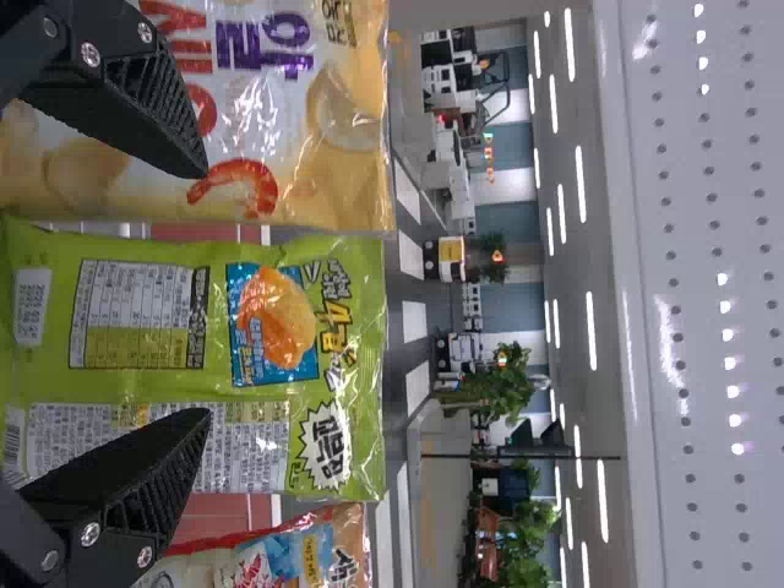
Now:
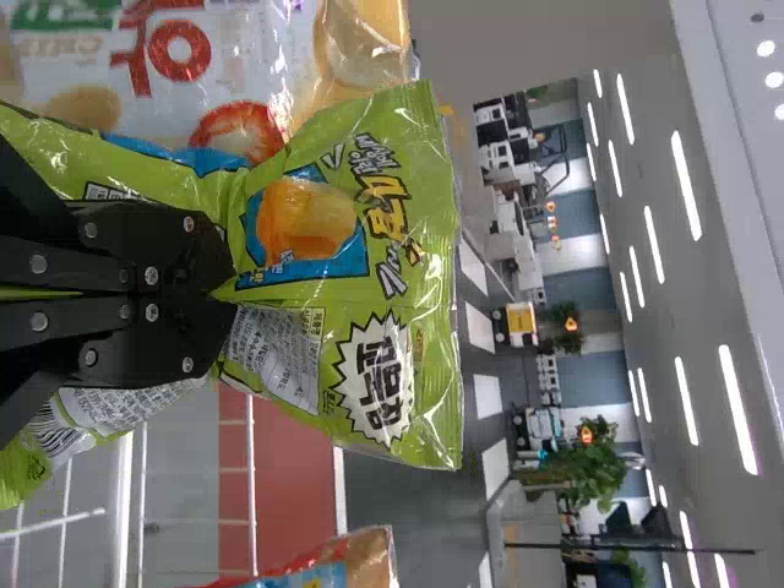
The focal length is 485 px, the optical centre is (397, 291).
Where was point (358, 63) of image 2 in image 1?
[343, 126]
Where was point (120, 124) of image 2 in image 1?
[133, 177]
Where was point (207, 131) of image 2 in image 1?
[209, 181]
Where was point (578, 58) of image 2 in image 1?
out of view
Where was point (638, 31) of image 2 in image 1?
out of view
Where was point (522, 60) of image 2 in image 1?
out of view
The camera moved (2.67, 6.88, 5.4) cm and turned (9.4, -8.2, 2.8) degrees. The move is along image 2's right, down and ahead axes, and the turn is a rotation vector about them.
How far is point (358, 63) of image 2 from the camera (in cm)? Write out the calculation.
Same point in image 1: (343, 126)
Lens distortion: small
Corrected for the turn = (343, 126) rotated by (-9.4, 8.2, -2.8) degrees = (408, 213)
Shift in y = 213 - 63 = 150 px
Pixels from centre = 213 - 291 = -78 px
Depth = (focal length * move down - pixels from centre * move ahead) / shift = (485 * 6.88 - (-78) * 5.4) / 150 = (3336.8 - (-421.2)) / 150 = 3758 / 150 = 25.1 cm
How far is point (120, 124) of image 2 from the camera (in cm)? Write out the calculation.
Same point in image 1: (133, 177)
Lens distortion: small
Corrected for the turn = (133, 177) rotated by (-9.4, 8.2, -2.8) degrees = (219, 273)
Shift in y = 273 - 124 = 149 px
Pixels from centre = 273 - 291 = -18 px
Depth = (focal length * move down - pixels from centre * move ahead) / shift = (485 * 6.88 - (-18) * 5.4) / 149 = (3336.8 - (-97.2)) / 149 = 3434 / 149 = 23.0 cm
